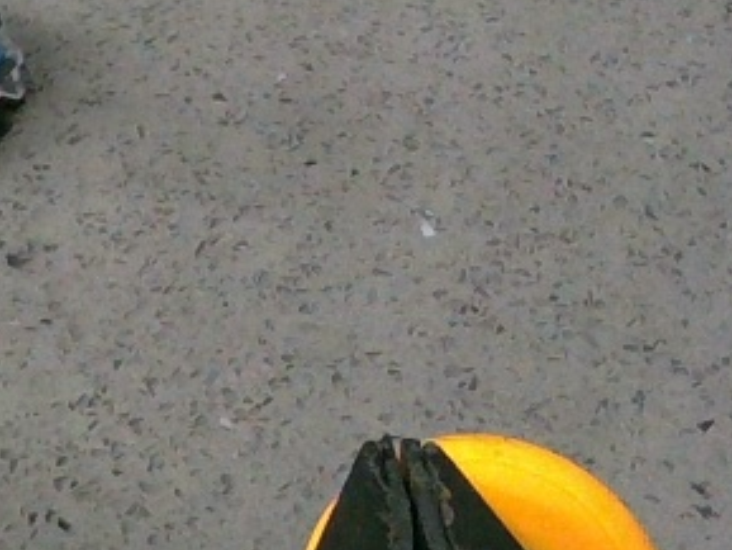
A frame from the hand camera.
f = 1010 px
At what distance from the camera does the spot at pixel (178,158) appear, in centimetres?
About 24.0 cm.
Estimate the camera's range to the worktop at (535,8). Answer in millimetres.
About 279 mm.
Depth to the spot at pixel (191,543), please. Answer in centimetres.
About 18.4 cm.
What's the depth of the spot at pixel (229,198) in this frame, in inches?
About 9.2 in.
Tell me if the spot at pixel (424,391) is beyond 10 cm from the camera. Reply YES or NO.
YES.
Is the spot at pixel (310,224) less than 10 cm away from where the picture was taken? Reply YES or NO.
NO.
